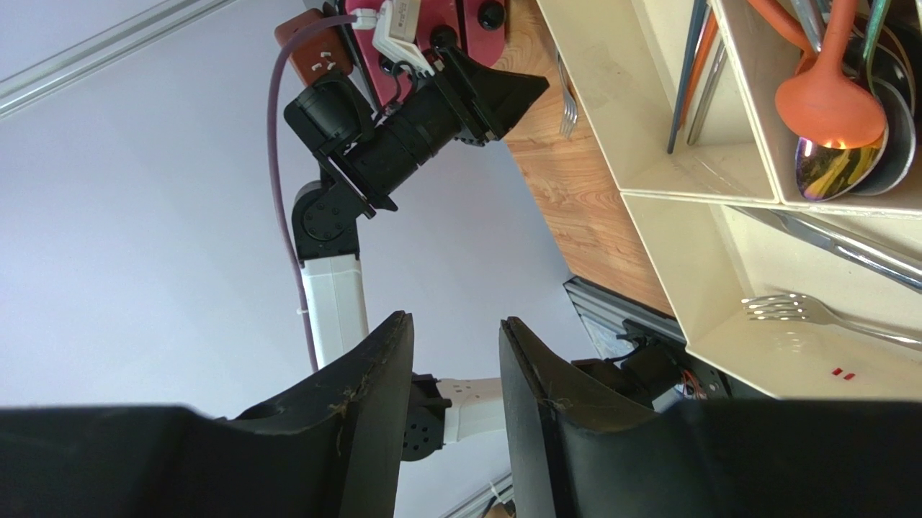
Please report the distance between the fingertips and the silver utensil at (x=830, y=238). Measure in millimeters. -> 292
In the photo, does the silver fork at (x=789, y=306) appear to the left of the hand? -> No
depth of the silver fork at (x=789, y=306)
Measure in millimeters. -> 375
